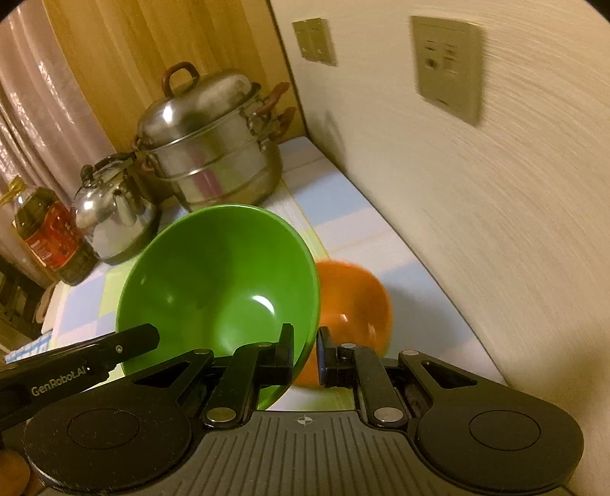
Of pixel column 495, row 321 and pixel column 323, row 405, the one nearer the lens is pixel column 495, row 321.
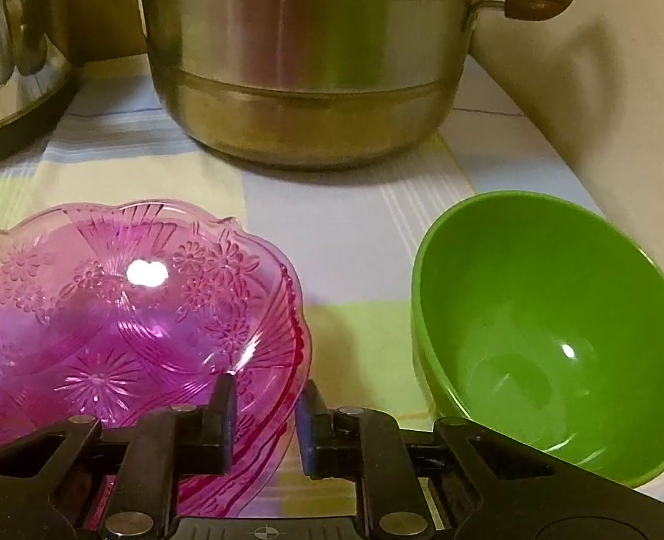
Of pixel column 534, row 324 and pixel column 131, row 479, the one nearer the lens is pixel column 131, row 479.
